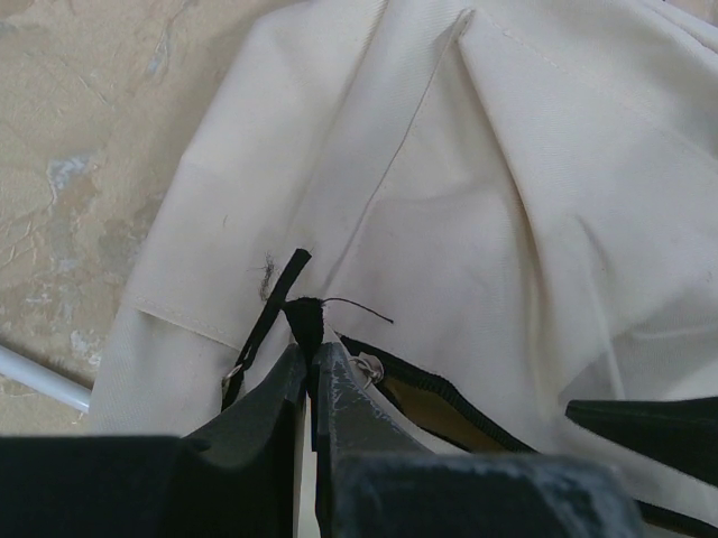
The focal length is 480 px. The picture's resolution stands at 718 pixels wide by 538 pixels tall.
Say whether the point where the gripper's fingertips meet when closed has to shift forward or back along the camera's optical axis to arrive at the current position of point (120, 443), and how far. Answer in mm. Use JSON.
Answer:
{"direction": "back", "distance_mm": 115}

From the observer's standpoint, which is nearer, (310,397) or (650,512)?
(310,397)

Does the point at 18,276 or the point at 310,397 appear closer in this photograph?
the point at 310,397

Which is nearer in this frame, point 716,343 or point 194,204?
point 194,204

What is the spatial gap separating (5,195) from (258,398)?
186 mm

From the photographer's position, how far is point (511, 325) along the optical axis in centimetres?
20.9

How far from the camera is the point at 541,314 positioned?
213mm

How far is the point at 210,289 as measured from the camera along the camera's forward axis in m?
0.186

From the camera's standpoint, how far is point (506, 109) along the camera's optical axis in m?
0.213

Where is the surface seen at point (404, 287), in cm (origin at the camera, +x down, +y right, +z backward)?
(0.7, 1.8, -19.5)

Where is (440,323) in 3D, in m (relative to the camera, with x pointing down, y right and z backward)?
(0.022, 0.033, -0.197)

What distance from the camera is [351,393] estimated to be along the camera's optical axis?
0.328ft

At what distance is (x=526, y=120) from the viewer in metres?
0.214

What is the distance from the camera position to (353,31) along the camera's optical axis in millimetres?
212

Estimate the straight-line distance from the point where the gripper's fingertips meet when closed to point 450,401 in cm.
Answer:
6.1

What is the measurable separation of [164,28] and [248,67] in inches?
2.55

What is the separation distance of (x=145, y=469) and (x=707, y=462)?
7.25 inches

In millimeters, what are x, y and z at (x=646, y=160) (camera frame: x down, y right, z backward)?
(-50, 133, -226)

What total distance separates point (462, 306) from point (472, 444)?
0.054 m

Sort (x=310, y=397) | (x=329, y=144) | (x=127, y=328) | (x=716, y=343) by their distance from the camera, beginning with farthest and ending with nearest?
(x=716, y=343), (x=329, y=144), (x=127, y=328), (x=310, y=397)

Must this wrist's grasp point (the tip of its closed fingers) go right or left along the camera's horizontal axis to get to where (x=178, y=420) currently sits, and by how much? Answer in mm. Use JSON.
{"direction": "left", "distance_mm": 59}

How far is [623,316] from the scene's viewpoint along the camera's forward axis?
215 millimetres

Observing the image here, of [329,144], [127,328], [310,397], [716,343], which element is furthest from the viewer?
[716,343]

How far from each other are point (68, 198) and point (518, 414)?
222 mm

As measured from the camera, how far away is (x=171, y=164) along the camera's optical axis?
0.227 m

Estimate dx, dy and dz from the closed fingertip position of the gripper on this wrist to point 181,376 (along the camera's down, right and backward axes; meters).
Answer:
(0.016, -0.058, -0.040)

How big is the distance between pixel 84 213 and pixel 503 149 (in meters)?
0.190
